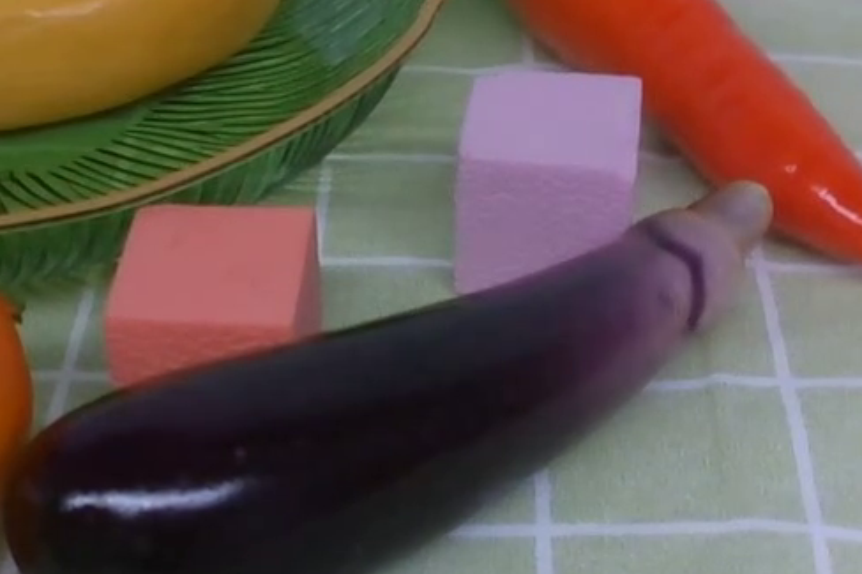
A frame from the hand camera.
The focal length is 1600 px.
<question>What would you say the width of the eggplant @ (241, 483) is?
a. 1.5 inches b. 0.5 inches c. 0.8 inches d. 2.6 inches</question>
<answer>a</answer>
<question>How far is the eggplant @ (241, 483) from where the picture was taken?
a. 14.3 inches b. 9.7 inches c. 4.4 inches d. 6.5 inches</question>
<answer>b</answer>
